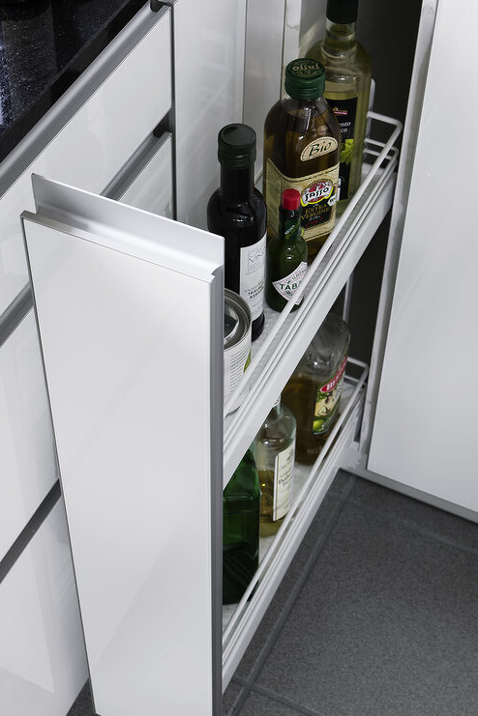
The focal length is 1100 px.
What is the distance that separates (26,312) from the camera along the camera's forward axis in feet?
3.39

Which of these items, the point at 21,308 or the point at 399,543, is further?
the point at 399,543

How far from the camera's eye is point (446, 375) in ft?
5.14

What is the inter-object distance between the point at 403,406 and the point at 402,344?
0.42ft

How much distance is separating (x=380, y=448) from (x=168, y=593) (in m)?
0.61

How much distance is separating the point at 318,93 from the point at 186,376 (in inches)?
16.3

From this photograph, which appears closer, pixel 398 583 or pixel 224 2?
pixel 224 2

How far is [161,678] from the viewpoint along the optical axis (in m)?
1.38

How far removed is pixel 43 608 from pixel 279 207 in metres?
0.54

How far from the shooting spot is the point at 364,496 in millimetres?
1882

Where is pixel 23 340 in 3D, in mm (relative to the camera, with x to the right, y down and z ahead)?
(-204, -17, 1043)

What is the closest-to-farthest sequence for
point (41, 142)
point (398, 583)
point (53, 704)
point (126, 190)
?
point (41, 142) → point (126, 190) → point (53, 704) → point (398, 583)

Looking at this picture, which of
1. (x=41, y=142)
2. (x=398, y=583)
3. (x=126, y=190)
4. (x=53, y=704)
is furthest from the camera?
(x=398, y=583)

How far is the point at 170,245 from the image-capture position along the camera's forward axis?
84 cm

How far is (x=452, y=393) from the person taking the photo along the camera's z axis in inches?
62.4

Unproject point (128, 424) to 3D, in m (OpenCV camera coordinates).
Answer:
(-0.10, 0.06, 1.04)

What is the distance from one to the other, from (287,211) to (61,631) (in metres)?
0.60

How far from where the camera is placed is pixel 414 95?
1.30 m

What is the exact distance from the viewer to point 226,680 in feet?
4.85

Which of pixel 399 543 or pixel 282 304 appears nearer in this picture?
pixel 282 304

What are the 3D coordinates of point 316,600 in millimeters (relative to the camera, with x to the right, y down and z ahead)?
(122, 381, 1754)

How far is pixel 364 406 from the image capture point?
1.77m

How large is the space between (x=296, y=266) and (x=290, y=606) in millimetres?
661
